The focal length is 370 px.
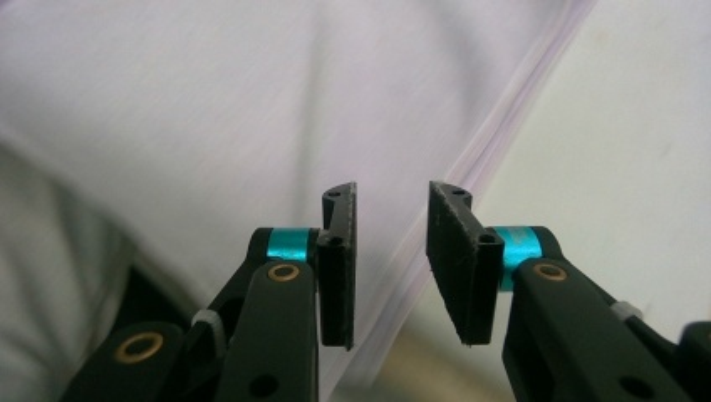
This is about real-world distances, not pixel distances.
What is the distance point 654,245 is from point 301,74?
0.179 metres

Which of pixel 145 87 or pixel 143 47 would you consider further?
pixel 143 47

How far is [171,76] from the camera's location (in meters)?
0.201

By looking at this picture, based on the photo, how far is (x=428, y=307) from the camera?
128 millimetres

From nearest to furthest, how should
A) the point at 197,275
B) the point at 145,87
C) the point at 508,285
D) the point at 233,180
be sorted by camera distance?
1. the point at 508,285
2. the point at 197,275
3. the point at 233,180
4. the point at 145,87

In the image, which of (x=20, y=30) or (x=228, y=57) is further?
(x=20, y=30)

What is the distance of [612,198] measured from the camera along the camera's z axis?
0.478 ft

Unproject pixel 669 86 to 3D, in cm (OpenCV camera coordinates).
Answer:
(15.5, -5.6, 17.8)

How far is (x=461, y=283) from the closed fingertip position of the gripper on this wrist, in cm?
3.9

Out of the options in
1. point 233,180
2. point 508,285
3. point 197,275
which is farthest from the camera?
point 233,180

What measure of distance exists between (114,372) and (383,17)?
232 mm

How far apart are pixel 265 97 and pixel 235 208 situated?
0.224 ft

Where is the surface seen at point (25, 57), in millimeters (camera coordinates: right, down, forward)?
(-206, -90, 227)

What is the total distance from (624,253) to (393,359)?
9.3 centimetres

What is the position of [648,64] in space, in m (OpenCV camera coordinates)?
(0.152, -0.070, 0.187)

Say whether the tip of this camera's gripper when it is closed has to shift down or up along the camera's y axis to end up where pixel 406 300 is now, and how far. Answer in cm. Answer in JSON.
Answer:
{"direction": "down", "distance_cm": 2.9}

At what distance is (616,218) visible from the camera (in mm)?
141

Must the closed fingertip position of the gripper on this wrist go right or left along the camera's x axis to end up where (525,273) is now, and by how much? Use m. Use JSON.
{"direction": "right", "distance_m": 0.023}

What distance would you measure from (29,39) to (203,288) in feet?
0.787

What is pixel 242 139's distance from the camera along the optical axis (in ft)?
0.585

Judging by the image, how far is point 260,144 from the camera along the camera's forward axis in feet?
0.576

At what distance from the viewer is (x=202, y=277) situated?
0.432ft

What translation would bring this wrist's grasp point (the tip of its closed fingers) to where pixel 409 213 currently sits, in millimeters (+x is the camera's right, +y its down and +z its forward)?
(14, -1, 36)

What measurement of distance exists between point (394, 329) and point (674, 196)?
0.124 meters

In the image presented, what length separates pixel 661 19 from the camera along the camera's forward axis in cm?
20.7

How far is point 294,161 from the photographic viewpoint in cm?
16.8
